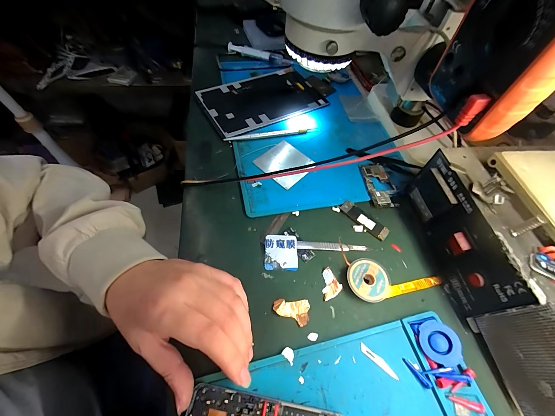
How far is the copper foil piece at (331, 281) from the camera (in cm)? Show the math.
Edge pixels: (328, 266), (328, 300)
Real size ≈ 3.7 cm
Size in pixels = 300 − 266 = 34 px
Focal length ≈ 250 px
Depth = focal length × real size / size in pixels = 250 × 3.7 / 34 = 27.2 cm
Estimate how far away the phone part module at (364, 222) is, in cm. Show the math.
Edge pixels: (341, 204), (387, 237)
Real size ≈ 7.0 cm
Size in pixels = √((387 − 341)² + (237 − 204)²) = 57 px
Depth = focal length × real size / size in pixels = 250 × 7.0 / 57 = 30.7 cm
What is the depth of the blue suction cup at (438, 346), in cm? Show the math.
Edge pixels: (418, 328), (463, 359)
Real size ≈ 5.1 cm
Size in pixels = √((463 − 418)² + (359 − 328)²) = 55 px
Depth = focal length × real size / size in pixels = 250 × 5.1 / 55 = 23.2 cm
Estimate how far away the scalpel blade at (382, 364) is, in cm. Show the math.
Edge pixels: (360, 345), (399, 378)
Real size ≈ 4.7 cm
Size in pixels = √((399 − 360)² + (378 − 345)²) = 51 px
Depth = focal length × real size / size in pixels = 250 × 4.7 / 51 = 23.0 cm
